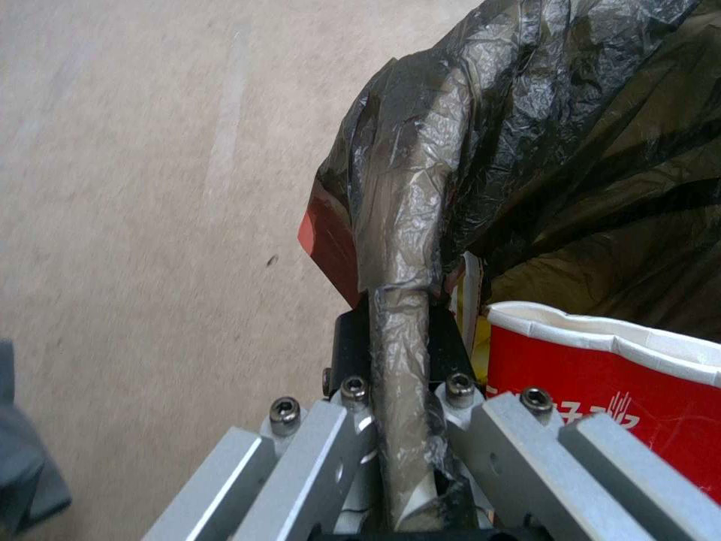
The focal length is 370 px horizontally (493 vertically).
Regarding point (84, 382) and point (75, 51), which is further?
point (75, 51)

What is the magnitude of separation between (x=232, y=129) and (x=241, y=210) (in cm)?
18.9

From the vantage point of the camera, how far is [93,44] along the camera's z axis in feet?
3.007

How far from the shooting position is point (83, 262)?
0.592 m

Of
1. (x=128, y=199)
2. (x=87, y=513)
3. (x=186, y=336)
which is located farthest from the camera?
(x=128, y=199)

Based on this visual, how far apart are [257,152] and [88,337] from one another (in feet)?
1.250

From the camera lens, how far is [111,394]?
0.489 meters

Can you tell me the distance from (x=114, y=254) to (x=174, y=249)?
0.096 m

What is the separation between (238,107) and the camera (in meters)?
0.810

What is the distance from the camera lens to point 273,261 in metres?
0.598

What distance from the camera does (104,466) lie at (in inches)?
17.61

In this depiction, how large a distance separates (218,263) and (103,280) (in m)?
0.178

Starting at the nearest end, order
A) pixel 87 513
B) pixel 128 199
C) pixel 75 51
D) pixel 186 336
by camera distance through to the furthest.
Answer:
pixel 87 513 < pixel 186 336 < pixel 128 199 < pixel 75 51

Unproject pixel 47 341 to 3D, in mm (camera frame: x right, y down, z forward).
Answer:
(-429, 72, 504)

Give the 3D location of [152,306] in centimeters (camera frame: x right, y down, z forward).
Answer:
(-31.4, 4.0, 55.9)

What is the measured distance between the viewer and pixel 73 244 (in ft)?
2.001

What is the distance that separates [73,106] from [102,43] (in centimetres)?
21.4

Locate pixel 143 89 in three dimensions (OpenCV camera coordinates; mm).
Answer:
(-493, -317, 838)

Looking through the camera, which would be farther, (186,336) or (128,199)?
(128,199)

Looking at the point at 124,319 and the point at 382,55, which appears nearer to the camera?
the point at 124,319

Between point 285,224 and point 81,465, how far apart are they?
0.378 metres

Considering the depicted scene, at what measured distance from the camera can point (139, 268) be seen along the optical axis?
0.592 m

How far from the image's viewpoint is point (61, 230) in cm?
61.8
